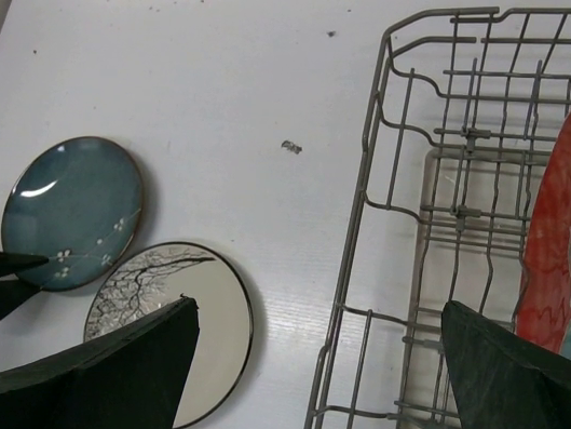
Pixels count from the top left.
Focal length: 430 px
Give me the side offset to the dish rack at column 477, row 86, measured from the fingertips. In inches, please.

right by 6 in

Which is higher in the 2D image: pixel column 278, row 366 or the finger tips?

the finger tips

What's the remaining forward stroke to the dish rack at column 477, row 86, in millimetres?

346 mm

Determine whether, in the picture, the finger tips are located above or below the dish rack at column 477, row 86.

below

